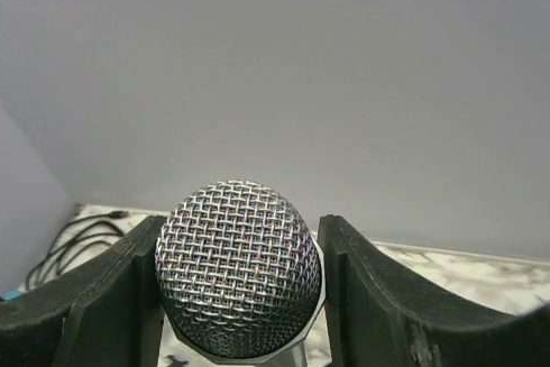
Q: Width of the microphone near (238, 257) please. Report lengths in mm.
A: Around 45 mm
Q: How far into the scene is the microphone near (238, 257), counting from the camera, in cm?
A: Around 10.8 cm
